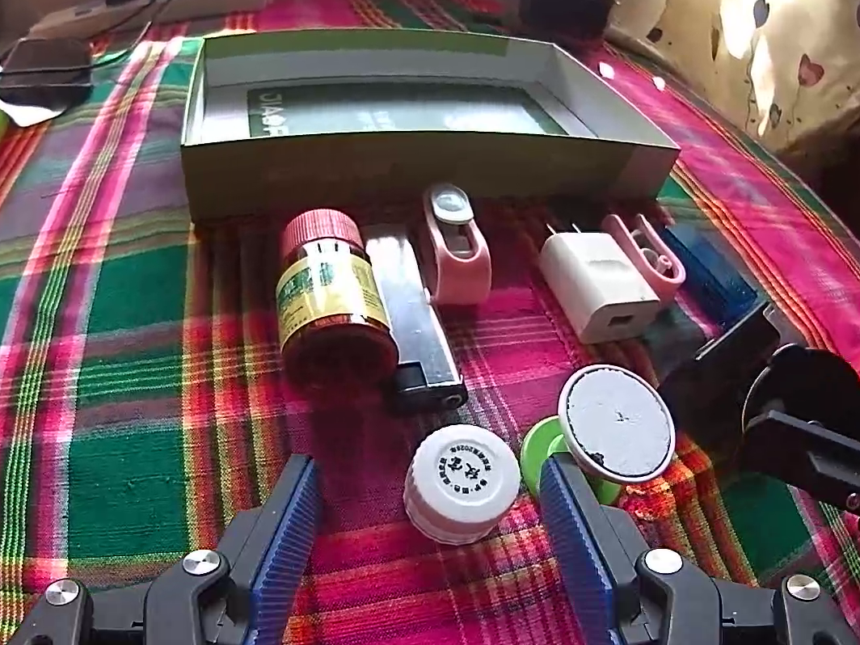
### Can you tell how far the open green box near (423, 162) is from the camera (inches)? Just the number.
8

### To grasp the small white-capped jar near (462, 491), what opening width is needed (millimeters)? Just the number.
26

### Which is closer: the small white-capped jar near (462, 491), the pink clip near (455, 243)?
small white-capped jar

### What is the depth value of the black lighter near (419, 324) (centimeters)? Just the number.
16

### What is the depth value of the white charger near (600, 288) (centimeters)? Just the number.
16

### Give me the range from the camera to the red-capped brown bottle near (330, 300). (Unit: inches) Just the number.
5

